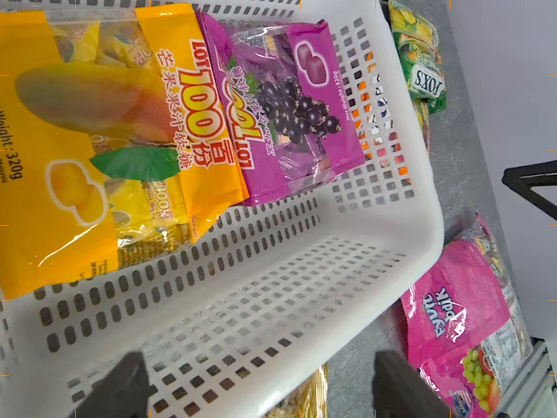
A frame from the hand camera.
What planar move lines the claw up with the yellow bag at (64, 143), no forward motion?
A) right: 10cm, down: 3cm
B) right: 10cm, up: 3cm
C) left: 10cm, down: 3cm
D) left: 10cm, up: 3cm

D

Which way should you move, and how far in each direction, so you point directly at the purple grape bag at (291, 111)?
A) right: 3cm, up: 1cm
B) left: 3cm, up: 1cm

A

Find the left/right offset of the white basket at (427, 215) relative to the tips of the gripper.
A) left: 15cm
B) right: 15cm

B

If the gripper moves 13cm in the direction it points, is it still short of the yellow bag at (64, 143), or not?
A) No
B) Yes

A

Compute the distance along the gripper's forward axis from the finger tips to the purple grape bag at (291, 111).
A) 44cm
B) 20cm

B

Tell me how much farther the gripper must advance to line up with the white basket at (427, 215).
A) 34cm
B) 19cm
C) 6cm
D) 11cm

B

